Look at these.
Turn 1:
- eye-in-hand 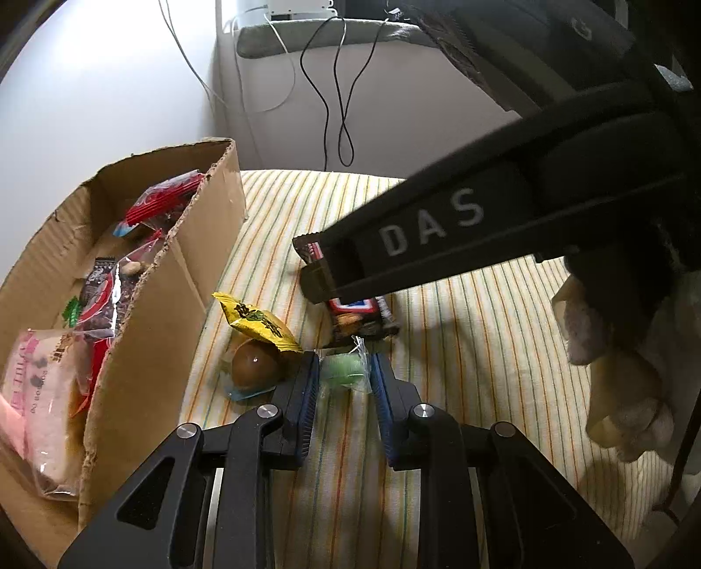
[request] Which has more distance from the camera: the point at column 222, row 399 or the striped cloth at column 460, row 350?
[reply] The striped cloth at column 460, row 350.
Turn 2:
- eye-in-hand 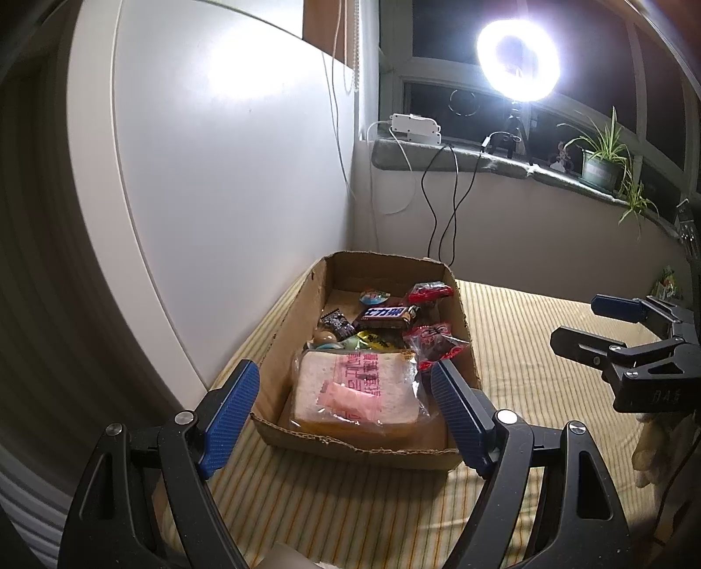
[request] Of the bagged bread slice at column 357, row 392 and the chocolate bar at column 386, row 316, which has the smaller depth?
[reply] The bagged bread slice.
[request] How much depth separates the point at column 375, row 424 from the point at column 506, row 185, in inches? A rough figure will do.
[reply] Around 15 inches.
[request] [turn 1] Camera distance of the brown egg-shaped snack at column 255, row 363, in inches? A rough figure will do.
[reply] Around 4 inches.
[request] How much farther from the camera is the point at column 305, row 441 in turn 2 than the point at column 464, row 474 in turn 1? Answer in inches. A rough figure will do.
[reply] 4 inches.
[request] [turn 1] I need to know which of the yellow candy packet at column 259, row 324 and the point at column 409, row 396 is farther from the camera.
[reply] The yellow candy packet at column 259, row 324.
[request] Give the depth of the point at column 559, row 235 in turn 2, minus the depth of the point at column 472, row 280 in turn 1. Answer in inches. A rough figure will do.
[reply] 16 inches.
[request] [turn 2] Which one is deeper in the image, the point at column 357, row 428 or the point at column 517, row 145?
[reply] The point at column 517, row 145.
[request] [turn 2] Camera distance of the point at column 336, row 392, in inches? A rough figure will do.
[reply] Around 8 inches.
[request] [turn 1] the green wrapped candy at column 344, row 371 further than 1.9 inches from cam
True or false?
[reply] True.
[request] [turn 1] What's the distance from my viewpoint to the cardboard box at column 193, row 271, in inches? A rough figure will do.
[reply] Around 4 inches.
